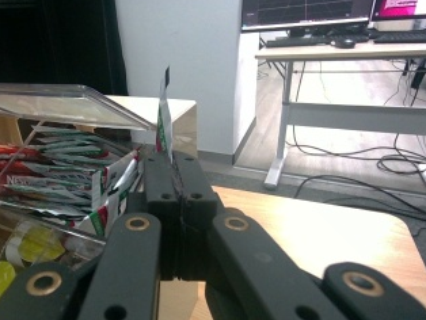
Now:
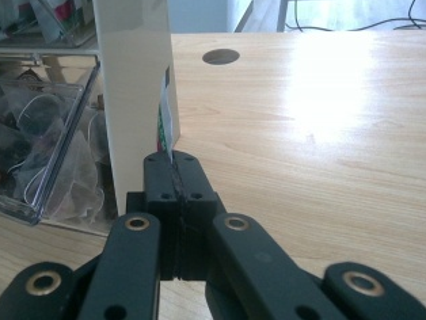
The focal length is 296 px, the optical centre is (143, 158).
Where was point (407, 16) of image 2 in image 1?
[393, 146]
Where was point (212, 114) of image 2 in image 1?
hidden
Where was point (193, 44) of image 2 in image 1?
hidden
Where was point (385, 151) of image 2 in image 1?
out of view
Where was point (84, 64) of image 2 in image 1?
hidden
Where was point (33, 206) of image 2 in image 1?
out of view
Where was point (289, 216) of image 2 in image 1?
out of view
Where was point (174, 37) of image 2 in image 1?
hidden
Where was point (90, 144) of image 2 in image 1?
out of view
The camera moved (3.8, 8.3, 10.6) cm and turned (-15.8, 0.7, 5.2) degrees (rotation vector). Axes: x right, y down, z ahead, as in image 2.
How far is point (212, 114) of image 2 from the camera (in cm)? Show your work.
Same point in image 1: hidden, so can't triangulate
Depth by eye ≈ 31.1 cm
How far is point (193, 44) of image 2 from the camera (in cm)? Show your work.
Same point in image 1: hidden, so can't triangulate
Depth by eye ≈ 45.0 cm
